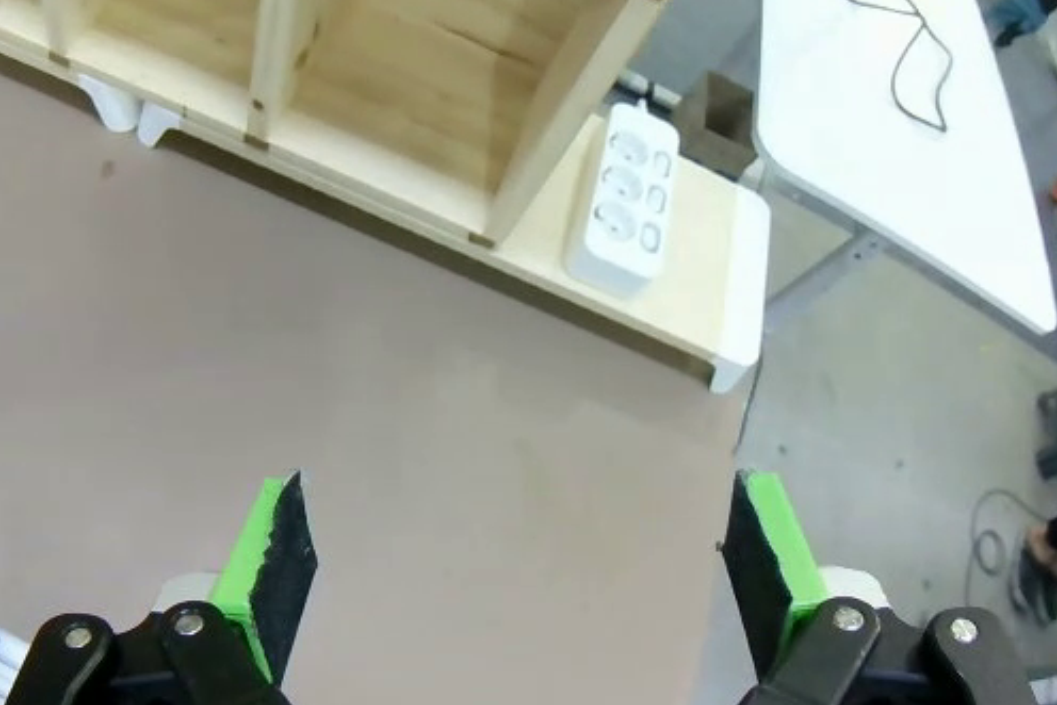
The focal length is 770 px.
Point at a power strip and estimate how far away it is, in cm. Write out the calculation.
Location: (629, 197)
Edges: (582, 187), (668, 210)
Size in pixels = sqrt((668 - 582)^2 + (210 - 187)^2) = 89 px
Real size: about 7.6 cm
Depth = focal length * real size / size in pixels = 770 * 7.6 / 89 = 65.8 cm
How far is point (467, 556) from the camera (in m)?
0.537
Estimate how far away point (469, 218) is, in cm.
58.9
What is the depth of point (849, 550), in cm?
173.5
